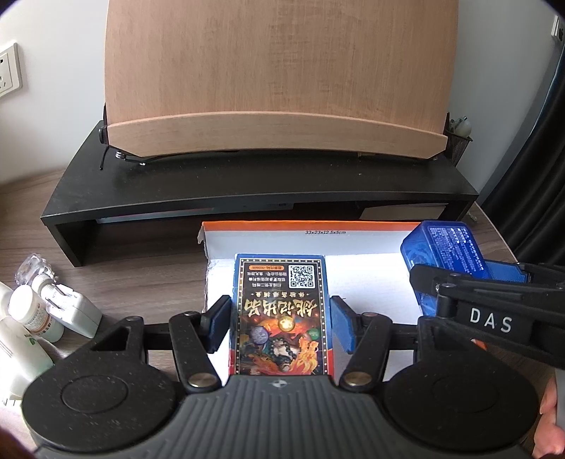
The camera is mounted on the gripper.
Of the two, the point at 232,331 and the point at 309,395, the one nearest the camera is the point at 309,395.
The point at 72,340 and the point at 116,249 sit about 4.3 inches from each other.
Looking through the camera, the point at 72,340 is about 6.7 inches away.
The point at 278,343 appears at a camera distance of 5.1 inches.
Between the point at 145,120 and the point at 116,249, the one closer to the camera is the point at 145,120.
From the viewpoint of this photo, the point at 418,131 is 10.0 inches away.
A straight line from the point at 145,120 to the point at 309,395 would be 9.2 inches long.
